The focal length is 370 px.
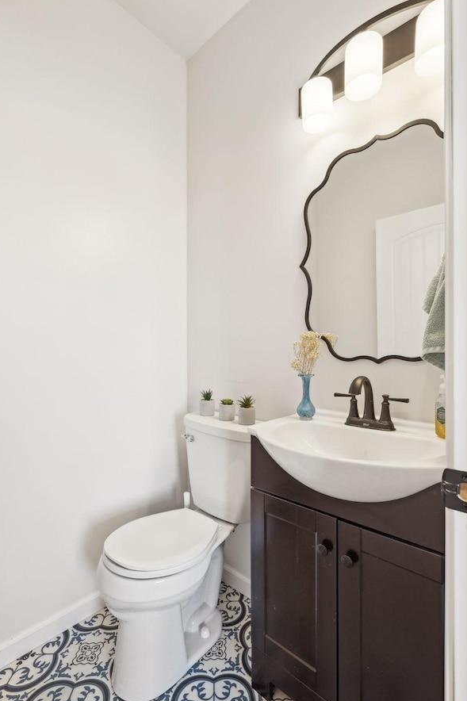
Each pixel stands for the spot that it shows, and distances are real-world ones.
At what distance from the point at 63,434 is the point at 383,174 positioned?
1575 millimetres

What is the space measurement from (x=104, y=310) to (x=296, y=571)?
1.26 meters

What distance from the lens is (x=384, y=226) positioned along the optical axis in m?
1.27

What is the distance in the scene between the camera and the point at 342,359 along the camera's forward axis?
1.37 metres

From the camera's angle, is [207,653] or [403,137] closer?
[403,137]

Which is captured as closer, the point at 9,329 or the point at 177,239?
the point at 9,329

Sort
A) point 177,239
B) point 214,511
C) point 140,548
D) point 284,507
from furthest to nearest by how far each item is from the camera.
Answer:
point 177,239
point 214,511
point 140,548
point 284,507

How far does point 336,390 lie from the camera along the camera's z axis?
4.58 ft

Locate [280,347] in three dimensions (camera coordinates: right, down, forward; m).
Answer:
(0.20, -0.01, 1.59)

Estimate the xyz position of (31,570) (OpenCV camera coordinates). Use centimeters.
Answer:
(-78, 85, 144)

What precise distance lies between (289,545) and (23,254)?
4.57 feet

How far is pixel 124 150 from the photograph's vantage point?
5.66ft

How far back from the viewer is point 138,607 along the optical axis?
3.90 feet

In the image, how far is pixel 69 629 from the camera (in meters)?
1.53

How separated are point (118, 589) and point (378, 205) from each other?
60.8 inches

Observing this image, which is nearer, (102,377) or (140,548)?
(140,548)

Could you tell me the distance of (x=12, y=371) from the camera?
1389mm

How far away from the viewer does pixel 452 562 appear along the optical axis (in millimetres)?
589

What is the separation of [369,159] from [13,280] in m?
1.38

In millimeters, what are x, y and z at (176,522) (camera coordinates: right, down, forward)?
(-231, 692, 1502)

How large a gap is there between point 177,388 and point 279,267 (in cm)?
85

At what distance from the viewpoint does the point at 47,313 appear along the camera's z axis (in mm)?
1477

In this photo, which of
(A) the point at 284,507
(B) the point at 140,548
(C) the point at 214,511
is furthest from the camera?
(C) the point at 214,511
